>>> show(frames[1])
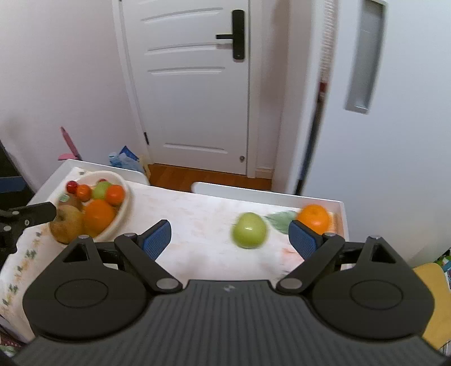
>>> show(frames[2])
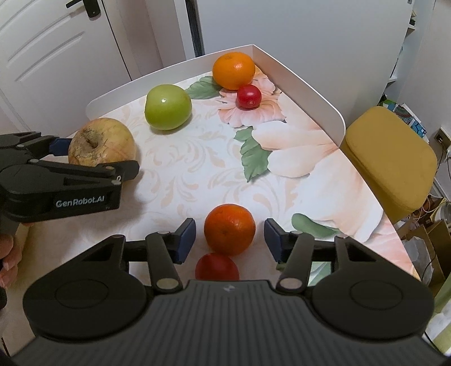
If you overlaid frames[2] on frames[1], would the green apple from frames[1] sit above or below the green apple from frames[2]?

below

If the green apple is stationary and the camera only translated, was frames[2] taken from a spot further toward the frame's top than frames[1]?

no

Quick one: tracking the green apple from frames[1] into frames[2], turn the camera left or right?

left

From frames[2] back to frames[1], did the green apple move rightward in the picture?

yes

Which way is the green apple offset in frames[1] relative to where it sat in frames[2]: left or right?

right

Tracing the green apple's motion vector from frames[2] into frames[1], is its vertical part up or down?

down

